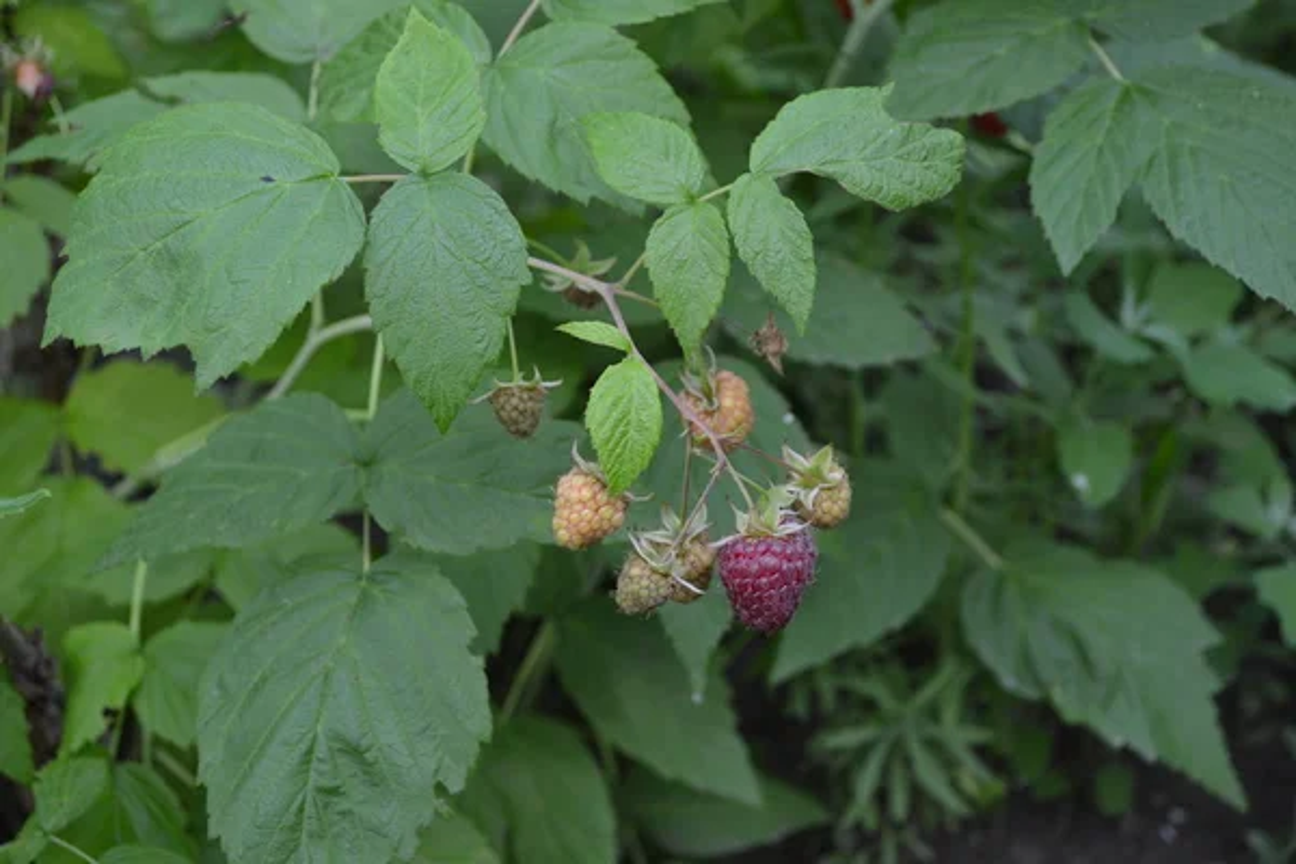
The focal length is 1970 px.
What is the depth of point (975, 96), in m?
0.526
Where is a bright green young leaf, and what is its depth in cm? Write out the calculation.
Position in the image: (206, 236)
Edges: (46, 325), (338, 165)
Apparent size = sqrt((338 - 46)**2 + (325 - 165)**2) = 333 px
Real size ~ 7.1 cm
Distance = focal length * real size / apparent size = 1970 * 7.1 / 333 = 42.0 cm
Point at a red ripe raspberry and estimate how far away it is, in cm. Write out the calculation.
Position in the image: (767, 575)
Edges: (741, 621), (800, 530)
Apparent size = sqrt((800 - 741)**2 + (621 - 530)**2) = 108 px
Real size ~ 2.2 cm
Distance = focal length * real size / apparent size = 1970 * 2.2 / 108 = 40.1 cm
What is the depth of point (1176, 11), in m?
0.554
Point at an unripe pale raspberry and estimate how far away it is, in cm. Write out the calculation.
Position in the image: (586, 510)
Edges: (579, 547), (588, 471)
Apparent size = sqrt((588 - 579)**2 + (547 - 471)**2) = 77 px
Real size ~ 1.6 cm
Distance = focal length * real size / apparent size = 1970 * 1.6 / 77 = 40.9 cm
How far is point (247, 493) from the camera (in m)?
0.476
